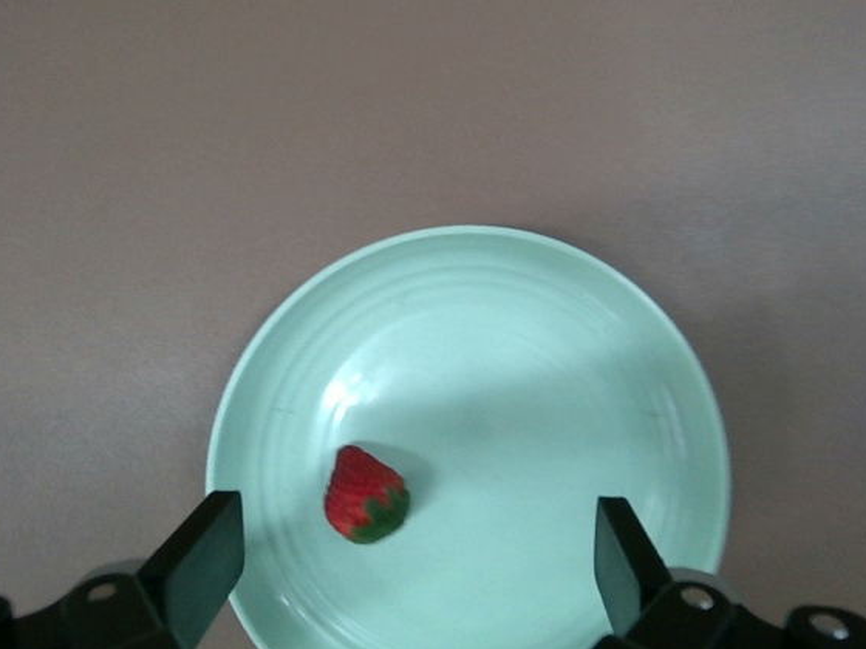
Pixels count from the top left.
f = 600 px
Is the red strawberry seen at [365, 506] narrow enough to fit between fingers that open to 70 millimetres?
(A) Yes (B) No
A
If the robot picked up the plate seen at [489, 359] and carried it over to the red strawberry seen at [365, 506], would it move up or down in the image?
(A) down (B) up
A
